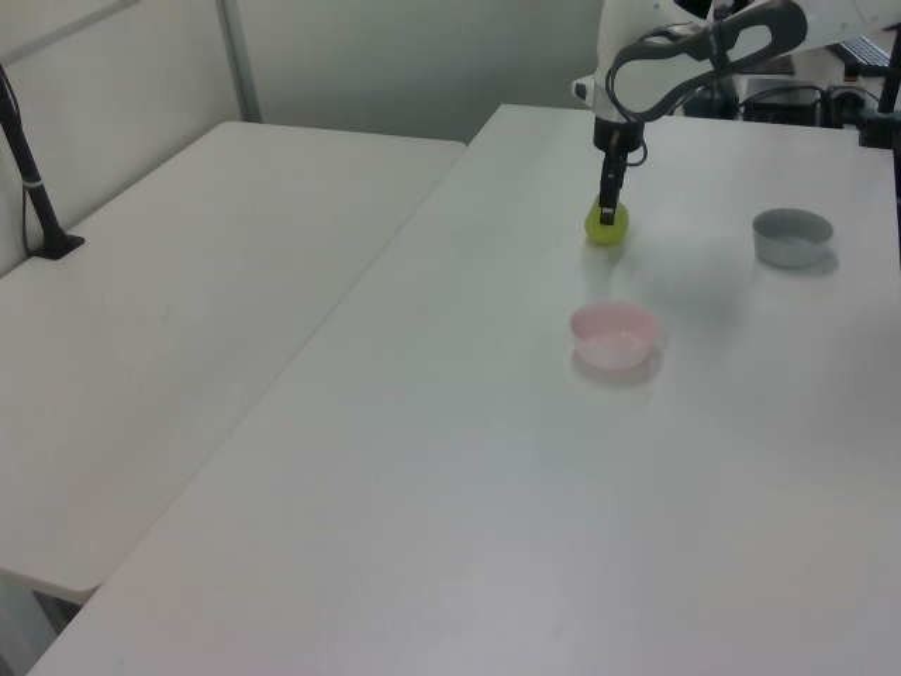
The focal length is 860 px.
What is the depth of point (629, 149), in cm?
128.6
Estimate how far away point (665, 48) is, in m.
1.062
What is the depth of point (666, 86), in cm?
107.5
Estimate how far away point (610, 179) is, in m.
1.284
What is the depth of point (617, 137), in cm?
127.1
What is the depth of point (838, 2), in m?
0.948
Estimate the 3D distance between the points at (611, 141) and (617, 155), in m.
0.024
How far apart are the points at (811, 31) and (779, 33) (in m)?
0.035
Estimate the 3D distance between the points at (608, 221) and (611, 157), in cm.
11.0
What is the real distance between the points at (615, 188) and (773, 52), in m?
0.341
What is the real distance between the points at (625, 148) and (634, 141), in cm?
1.6
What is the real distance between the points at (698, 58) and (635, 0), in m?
0.162
